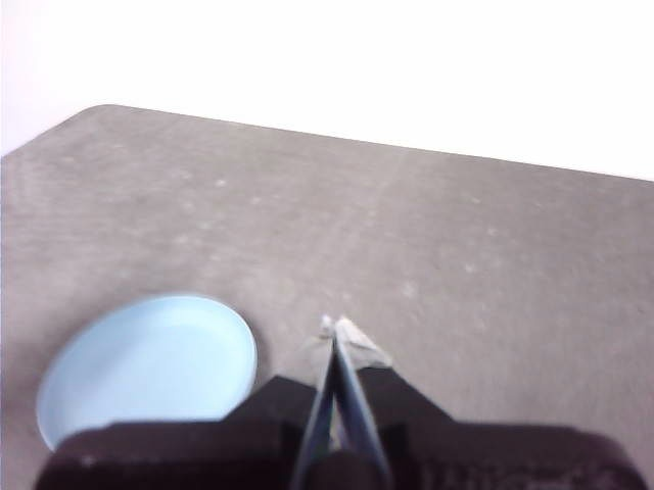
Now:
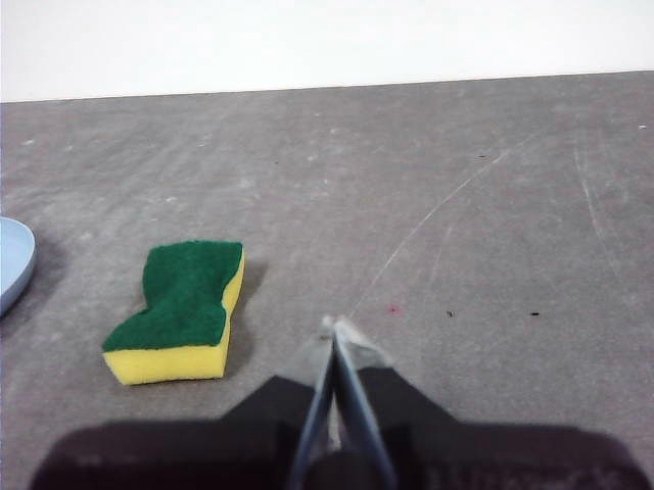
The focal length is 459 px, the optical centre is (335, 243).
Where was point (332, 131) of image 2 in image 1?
[490, 231]
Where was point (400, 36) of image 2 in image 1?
[575, 127]
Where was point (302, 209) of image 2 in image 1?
[463, 344]
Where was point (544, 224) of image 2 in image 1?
out of view
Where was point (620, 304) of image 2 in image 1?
out of view
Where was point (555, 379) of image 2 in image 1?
out of view
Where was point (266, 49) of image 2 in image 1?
[435, 115]
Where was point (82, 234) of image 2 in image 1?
[279, 324]
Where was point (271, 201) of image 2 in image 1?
[434, 324]
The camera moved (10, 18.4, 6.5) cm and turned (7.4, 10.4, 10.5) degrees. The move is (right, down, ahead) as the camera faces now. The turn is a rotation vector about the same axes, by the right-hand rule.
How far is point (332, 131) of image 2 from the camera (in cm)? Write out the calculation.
Match in image 1: (490, 231)
Lens distortion: small
Without the rotation = (490, 231) rotated by (-7.4, -10.4, -10.5) degrees = (403, 270)
Disparity in y = 270 - 131 = 139 px
Pixels from centre = 270 - 243 = 27 px
Depth = (focal length * move down - pixels from centre * move ahead) / disparity = (459 * 18.4 - 27 * 6.5) / 139 = (8445.6 - 175.5) / 139 = 8270.1 / 139 = 59.5 cm
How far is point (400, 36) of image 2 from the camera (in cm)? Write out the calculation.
Match in image 1: (575, 127)
Lens distortion: small
Without the rotation = (575, 127) rotated by (-7.4, -10.4, -10.5) degrees = (456, 164)
Disparity in y = 164 - 36 = 128 px
Pixels from centre = 164 - 243 = -79 px
Depth = (focal length * move down - pixels from centre * move ahead) / disparity = (459 * 18.4 - (-79) * 6.5) / 128 = (8445.6 - (-513.5)) / 128 = 8959.1 / 128 = 70.0 cm
